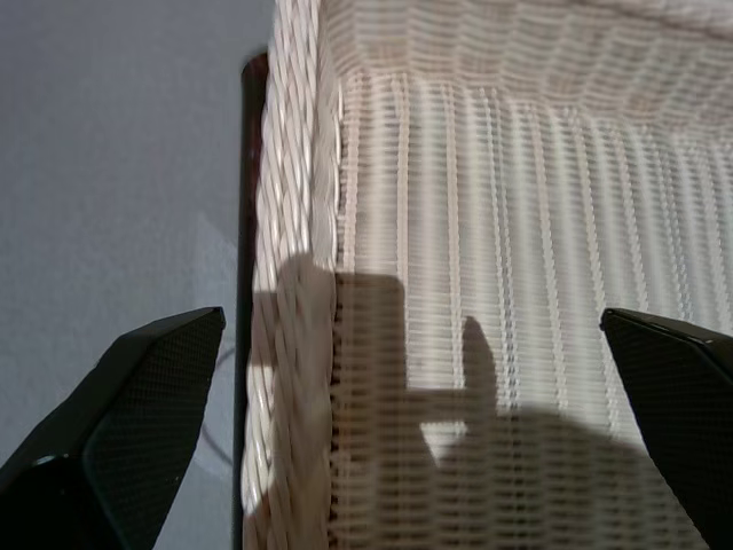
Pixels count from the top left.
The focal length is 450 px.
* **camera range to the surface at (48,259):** 55.3 cm.
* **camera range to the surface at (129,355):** 7.9 cm.
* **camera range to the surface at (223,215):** 57.7 cm.
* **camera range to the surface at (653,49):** 21.2 cm.
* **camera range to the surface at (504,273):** 21.9 cm.
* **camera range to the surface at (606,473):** 20.9 cm.
